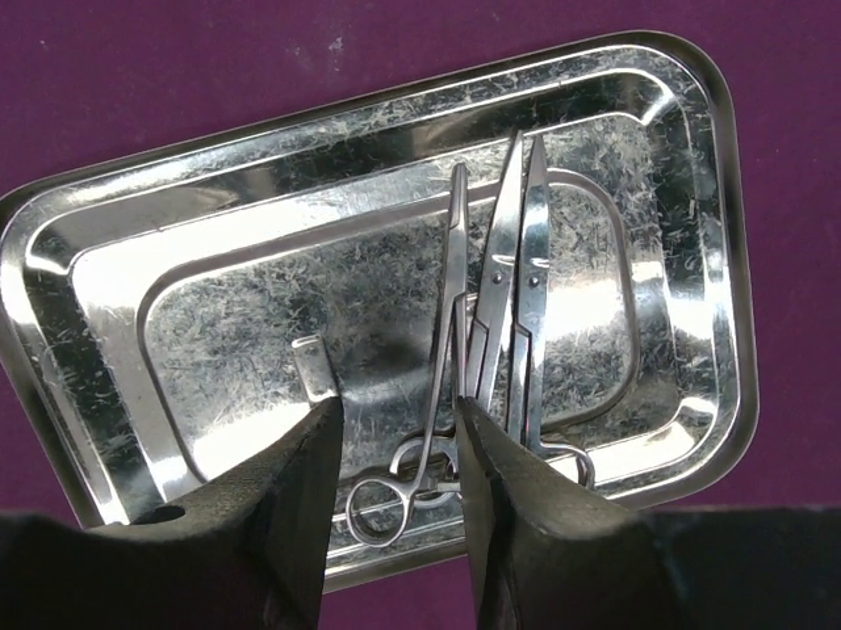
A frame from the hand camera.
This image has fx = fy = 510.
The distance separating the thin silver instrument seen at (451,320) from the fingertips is 4.3 cm.
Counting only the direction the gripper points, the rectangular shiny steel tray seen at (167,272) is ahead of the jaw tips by 4.5 cm.
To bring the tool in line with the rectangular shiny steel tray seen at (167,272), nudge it left.
